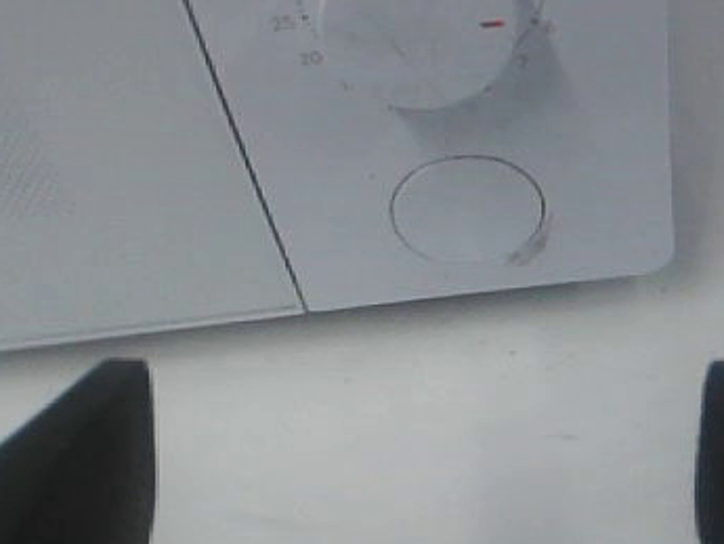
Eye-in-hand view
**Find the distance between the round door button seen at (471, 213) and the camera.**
about 23.9 centimetres

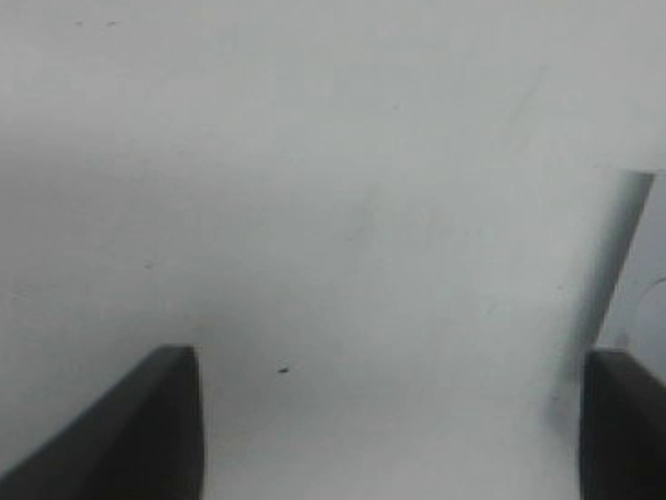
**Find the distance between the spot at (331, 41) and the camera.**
about 23.1 centimetres

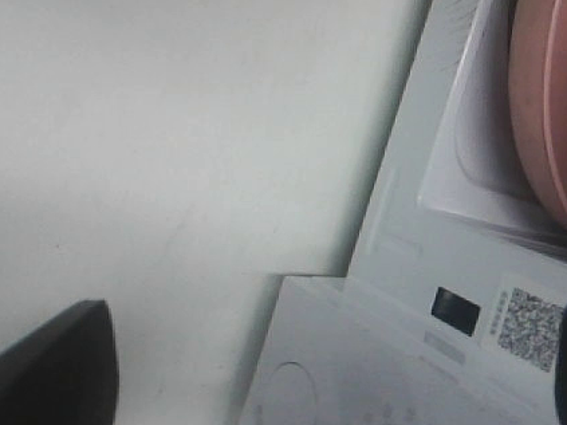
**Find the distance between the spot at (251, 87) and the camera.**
about 26.5 centimetres

